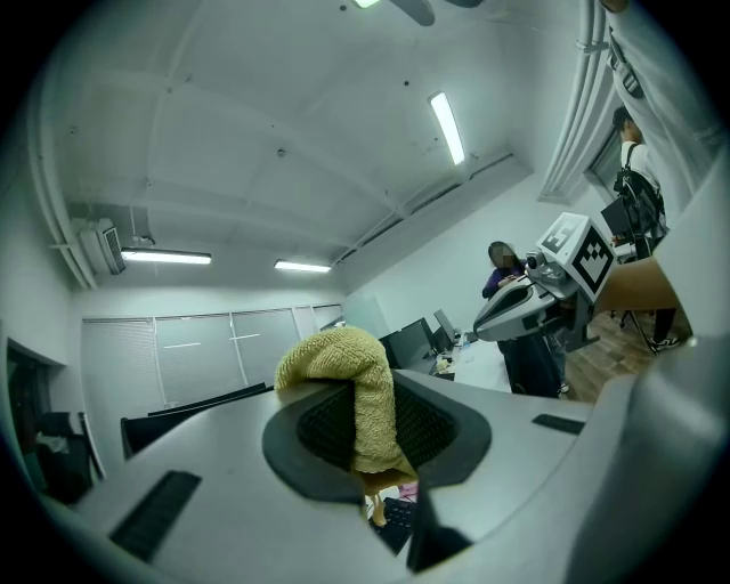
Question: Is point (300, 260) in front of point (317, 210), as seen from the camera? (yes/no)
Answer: no

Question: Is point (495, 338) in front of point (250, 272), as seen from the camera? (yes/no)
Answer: yes

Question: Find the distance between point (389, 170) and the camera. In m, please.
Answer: 2.51 m or so.

